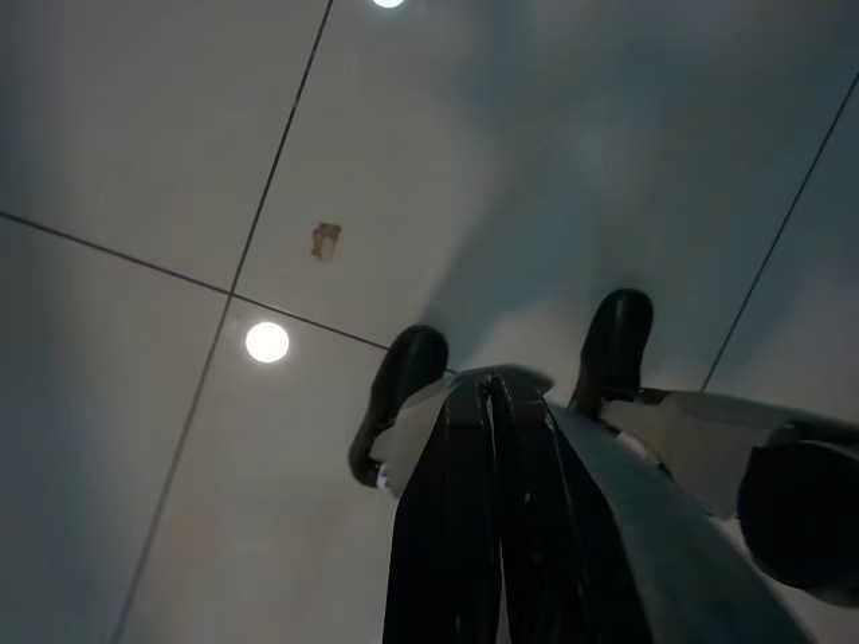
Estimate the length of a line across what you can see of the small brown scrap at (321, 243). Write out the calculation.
Real size ≈ 4.2 cm
Opposite edges: (317, 259), (329, 222)
Size in pixels = sqrt((329 - 317)^2 + (259 - 222)^2) = 39 px
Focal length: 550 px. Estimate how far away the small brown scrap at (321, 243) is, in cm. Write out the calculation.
Distance from the camera = focal length * real size / size in pixels = 550 * 4.2 / 39 = 59.2 cm
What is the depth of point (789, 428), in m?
0.339
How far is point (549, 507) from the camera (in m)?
0.069
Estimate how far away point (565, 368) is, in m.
0.659
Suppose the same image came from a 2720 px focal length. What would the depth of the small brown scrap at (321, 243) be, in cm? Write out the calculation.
Distance from the camera = focal length * real size / size in pixels = 2720 * 4.2 / 39 = 292.9 cm
